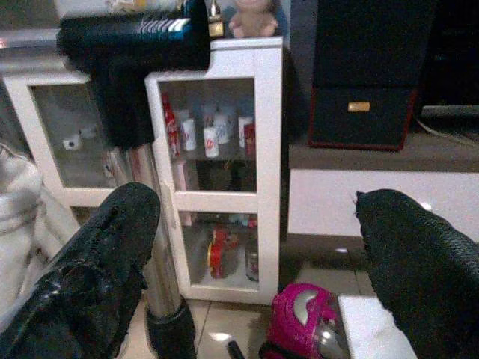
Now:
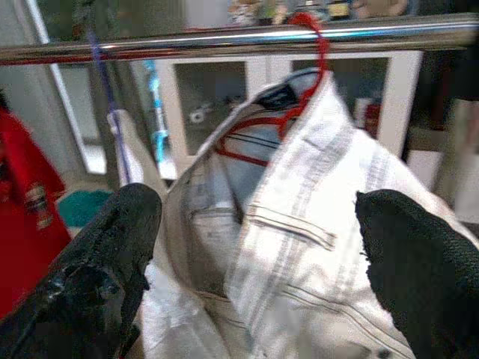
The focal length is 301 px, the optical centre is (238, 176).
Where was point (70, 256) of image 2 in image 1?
on the gripper
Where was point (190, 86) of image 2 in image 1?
[60, 109]
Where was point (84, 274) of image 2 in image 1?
on the gripper
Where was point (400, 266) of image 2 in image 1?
on the gripper
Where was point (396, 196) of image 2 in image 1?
on the gripper
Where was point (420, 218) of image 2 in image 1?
on the gripper
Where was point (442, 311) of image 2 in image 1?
on the gripper
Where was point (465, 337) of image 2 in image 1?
on the gripper
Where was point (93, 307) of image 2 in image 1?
on the gripper
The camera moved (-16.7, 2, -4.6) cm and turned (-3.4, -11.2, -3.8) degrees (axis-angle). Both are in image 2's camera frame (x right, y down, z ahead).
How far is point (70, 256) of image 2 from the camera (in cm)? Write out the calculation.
In image 1: it moves with the camera, so can't triangulate
Depth by eye ~ 6.2 cm
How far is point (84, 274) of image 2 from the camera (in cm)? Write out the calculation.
In image 1: it moves with the camera, so can't triangulate
Depth by eye ~ 5.9 cm
